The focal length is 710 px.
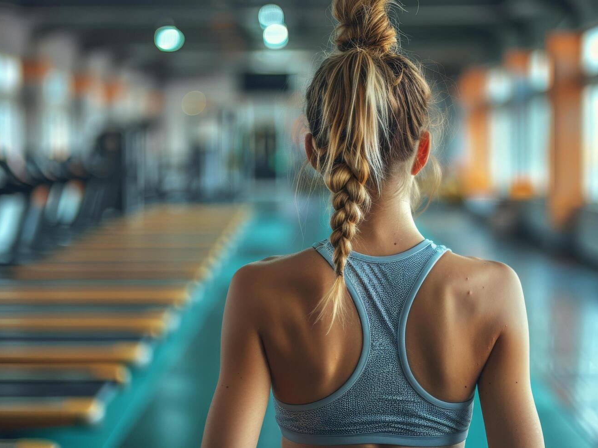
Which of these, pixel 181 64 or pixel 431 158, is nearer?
pixel 431 158

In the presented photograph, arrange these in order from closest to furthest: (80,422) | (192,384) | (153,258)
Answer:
(80,422) → (192,384) → (153,258)

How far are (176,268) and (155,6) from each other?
7.34m

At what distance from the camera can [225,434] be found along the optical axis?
3.24ft

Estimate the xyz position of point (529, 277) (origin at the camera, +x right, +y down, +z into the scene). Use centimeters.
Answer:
(257, 60, 787)

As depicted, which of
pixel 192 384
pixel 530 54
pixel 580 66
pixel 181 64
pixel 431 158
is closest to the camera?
pixel 431 158

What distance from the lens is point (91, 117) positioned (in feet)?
61.4

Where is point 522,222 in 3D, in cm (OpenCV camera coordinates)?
(392, -2, 1238)

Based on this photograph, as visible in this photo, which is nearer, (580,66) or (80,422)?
(80,422)

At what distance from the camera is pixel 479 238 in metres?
11.7

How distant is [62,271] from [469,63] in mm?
15174

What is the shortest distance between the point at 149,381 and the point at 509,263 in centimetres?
584

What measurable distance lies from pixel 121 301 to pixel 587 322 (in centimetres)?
365

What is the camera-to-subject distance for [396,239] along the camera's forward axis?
38.2 inches

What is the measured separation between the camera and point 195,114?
84.7ft

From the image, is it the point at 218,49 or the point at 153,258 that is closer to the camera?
the point at 153,258

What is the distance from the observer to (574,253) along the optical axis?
10.00 meters

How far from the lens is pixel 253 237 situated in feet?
37.9

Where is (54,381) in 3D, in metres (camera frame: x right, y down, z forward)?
(-0.98, 0.64, 2.90)

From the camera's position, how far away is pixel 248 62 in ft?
73.3

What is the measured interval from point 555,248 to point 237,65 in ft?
48.3

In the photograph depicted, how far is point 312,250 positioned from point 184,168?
17.4 m

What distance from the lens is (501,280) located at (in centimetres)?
92
